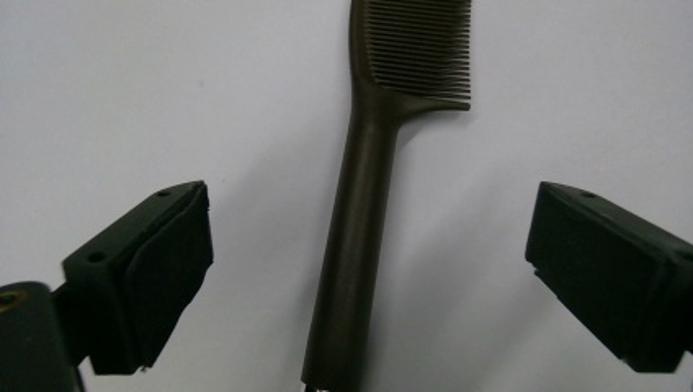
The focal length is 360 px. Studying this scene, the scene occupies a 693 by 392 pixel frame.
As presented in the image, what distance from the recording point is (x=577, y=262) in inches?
3.01

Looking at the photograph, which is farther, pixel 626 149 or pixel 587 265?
pixel 626 149

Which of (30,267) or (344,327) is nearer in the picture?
(344,327)

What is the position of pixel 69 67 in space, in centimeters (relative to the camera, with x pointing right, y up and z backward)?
(-13.8, 6.4, -17.4)

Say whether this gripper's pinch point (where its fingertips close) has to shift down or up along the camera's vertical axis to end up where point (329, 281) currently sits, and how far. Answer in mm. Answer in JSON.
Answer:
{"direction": "down", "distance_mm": 27}

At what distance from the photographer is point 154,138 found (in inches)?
6.22

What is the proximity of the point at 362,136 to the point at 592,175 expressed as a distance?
0.086 m

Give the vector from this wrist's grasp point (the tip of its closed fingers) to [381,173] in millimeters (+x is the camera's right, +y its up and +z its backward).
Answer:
(3, 10, -17)

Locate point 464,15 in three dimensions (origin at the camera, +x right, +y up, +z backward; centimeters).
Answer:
(5.0, 7.7, -15.0)

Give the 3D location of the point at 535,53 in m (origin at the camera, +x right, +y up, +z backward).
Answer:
(0.077, 0.059, -0.144)

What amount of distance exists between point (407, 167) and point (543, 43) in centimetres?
7.7

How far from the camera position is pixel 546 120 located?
0.137 m

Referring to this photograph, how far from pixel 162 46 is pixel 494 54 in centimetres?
15.3

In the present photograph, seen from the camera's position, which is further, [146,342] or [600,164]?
[600,164]

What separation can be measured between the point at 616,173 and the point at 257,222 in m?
0.136

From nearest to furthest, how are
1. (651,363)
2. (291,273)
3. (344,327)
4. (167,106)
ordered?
(651,363) < (344,327) < (291,273) < (167,106)

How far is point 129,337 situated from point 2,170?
160 millimetres

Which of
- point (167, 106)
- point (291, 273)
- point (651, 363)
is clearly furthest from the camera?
point (167, 106)

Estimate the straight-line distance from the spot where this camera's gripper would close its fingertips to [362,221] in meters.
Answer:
0.014

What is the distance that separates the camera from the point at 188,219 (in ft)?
0.278

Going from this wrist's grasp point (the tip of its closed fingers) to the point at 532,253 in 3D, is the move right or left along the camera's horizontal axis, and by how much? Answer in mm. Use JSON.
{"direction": "right", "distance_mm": 38}

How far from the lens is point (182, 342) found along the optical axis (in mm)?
134

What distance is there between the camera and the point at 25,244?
0.153 m

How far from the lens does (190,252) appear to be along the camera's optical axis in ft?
0.280

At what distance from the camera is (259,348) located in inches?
5.10

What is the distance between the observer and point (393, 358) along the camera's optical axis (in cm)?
12.3

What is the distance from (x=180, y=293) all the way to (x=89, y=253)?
0.023 meters
